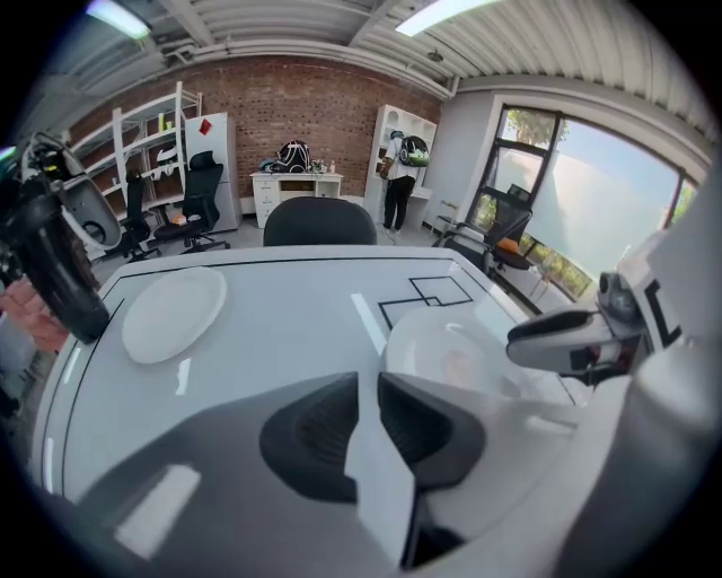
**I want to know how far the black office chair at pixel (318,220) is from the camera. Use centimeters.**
Depth: 59.9cm.

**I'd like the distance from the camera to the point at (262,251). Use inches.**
That's 10.4in.

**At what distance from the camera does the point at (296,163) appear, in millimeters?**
The point at (296,163) sits about 1733mm away.

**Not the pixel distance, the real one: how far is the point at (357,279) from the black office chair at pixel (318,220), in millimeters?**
About 457mm.

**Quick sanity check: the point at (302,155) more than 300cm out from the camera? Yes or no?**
No.

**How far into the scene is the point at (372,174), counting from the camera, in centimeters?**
It's 238.7cm away.

